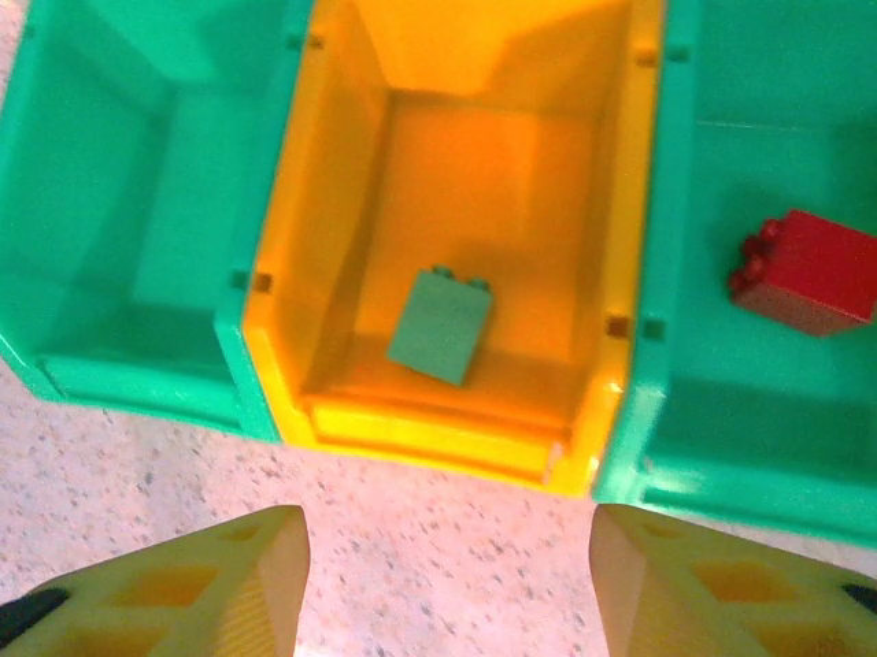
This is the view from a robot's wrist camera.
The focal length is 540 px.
width (the green brick at x=441, y=326) (centimeters) = 3.2
